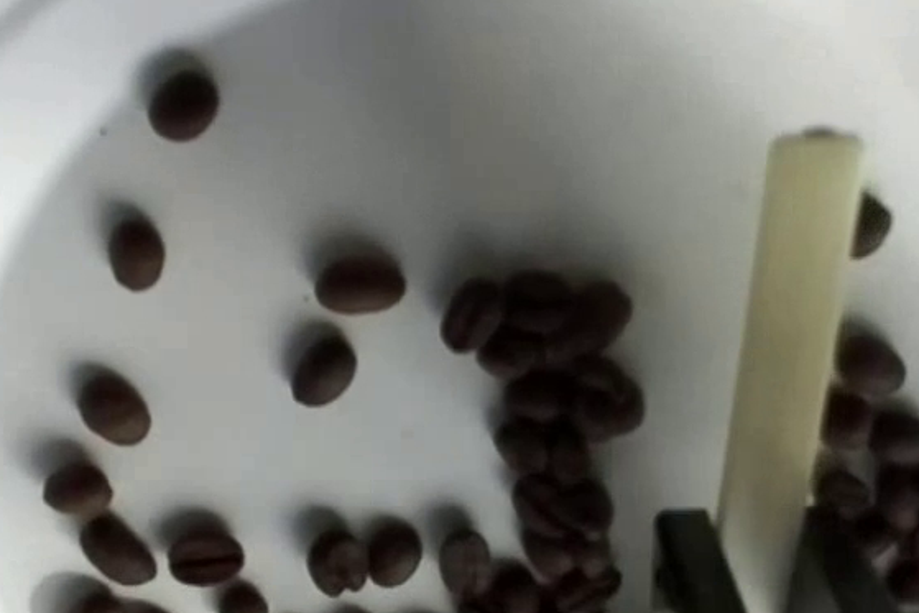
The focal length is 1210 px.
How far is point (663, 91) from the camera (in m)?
0.16
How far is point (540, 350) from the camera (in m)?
0.17
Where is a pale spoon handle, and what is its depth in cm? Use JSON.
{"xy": [793, 326], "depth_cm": 14.8}
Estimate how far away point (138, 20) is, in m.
0.15
